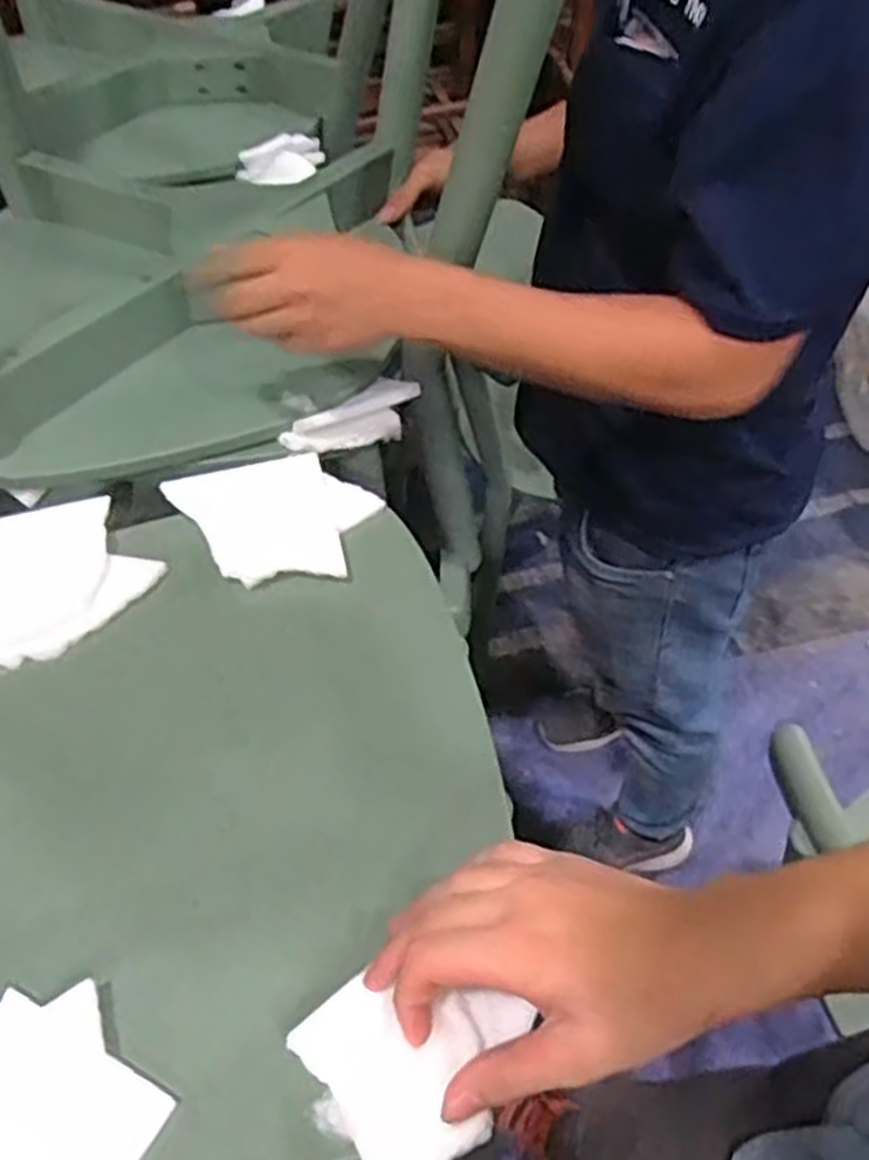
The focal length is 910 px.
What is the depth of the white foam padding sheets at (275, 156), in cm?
103.0
